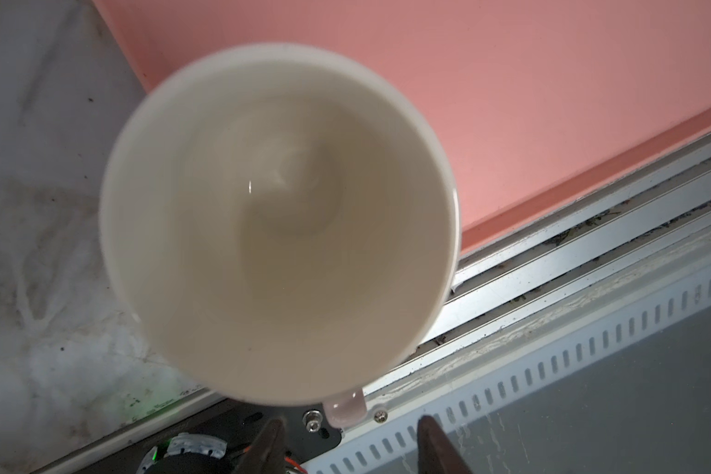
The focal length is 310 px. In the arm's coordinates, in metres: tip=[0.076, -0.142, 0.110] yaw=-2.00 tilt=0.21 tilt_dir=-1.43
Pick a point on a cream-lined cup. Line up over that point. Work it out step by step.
Cream-lined cup: at (314, 174)
Going straight down, the gripper lands at: (316, 287)
Error right in the picture ≈ 0.000 m
Error up in the picture ≈ 0.065 m
Picture right, in the arm's axes = (cos(yaw), sin(yaw)) = (cos(-2.00), sin(-2.00)) = (-0.416, -0.909)
Picture up, in the arm's axes = (-sin(yaw), cos(yaw)) = (0.909, -0.416)
Move = error right × picture right + error up × picture up = 0.000 × (-0.416, -0.909) + 0.065 × (0.909, -0.416) = (0.059, -0.027) m
Goal = tip + move = (0.076, -0.142) + (0.059, -0.027) = (0.135, -0.169) m
Distance to move = √(0.059² + (-0.027)²) = 0.065 m
Lined up to begin with (within 0.02 m)? 0.065 ≥ 0.02, so no
